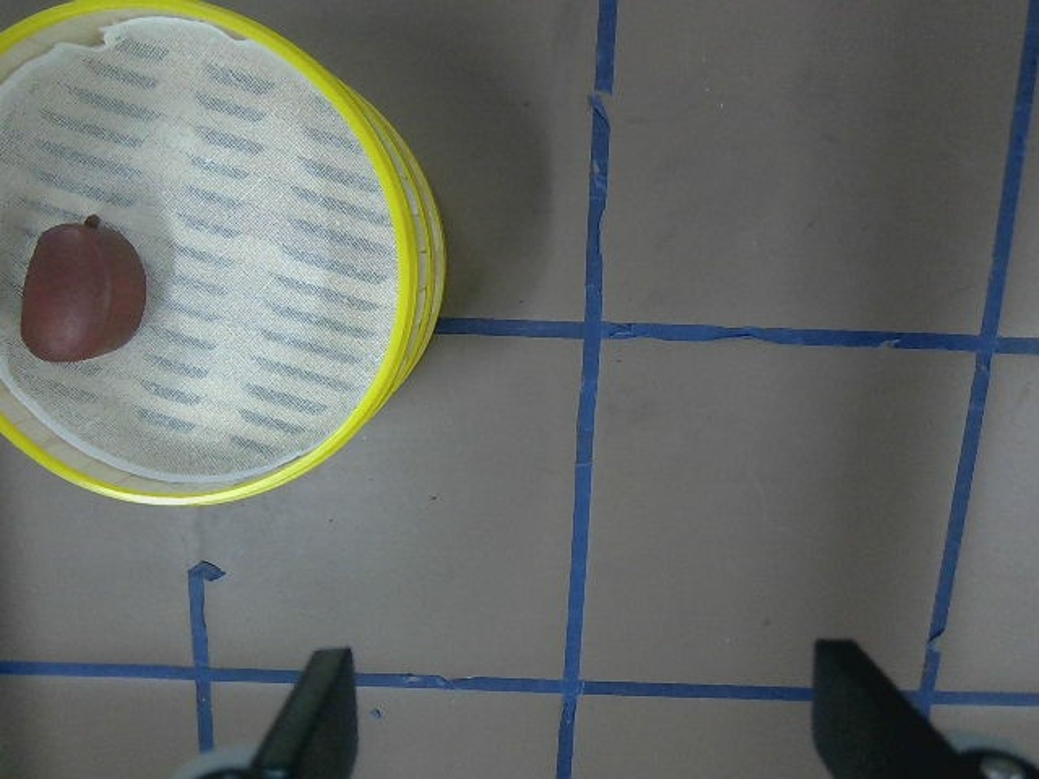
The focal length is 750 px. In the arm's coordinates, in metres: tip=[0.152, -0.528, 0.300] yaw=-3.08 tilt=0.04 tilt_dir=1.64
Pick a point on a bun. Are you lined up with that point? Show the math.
Bun: at (80, 292)
Spot straight below the gripper: (546, 412)
Gap right in the image ≈ -0.202 m
Gap up in the image ≈ 0.080 m
Image right, in the arm's axes = (cos(yaw), sin(yaw)) = (cos(-3.08), sin(-3.08)) = (-0.998, -0.062)
Image up, in the arm's axes = (-sin(yaw), cos(yaw)) = (0.062, -0.998)
Move = gap right · image right + gap up · image up = -0.202 · (-0.998, -0.062) + 0.080 · (0.062, -0.998) = (0.207, -0.067) m
Goal = tip + move = (0.152, -0.528) + (0.207, -0.067) = (0.359, -0.595) m
Distance to move = √(0.207² + (-0.067)²) = 0.218 m
Lined up (within 0.02 m)? 0.218 ≥ 0.02, so no
